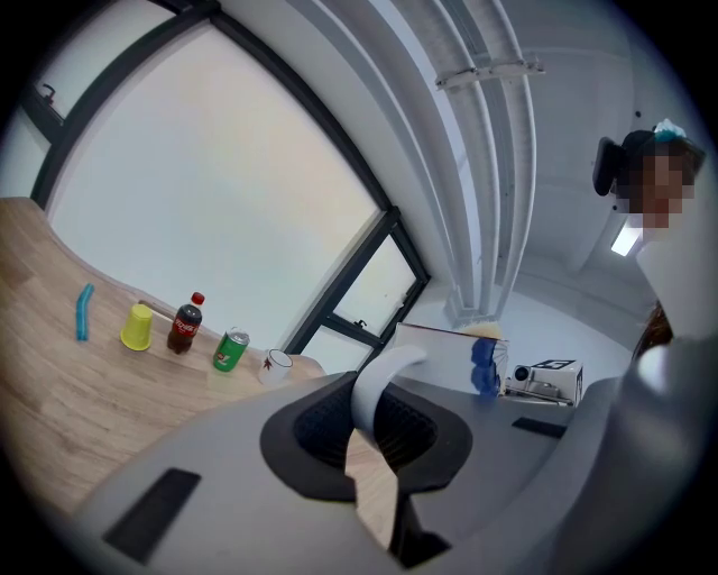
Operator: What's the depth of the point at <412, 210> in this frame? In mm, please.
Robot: around 1012 millimeters
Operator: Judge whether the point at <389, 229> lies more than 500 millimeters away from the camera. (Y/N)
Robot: Y
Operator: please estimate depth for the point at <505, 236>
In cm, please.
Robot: around 194.7 centimeters
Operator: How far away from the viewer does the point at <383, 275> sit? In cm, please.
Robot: around 133.0 centimeters
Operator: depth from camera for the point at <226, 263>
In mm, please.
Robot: around 671 millimeters
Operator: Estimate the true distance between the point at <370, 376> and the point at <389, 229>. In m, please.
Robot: around 1.141 meters
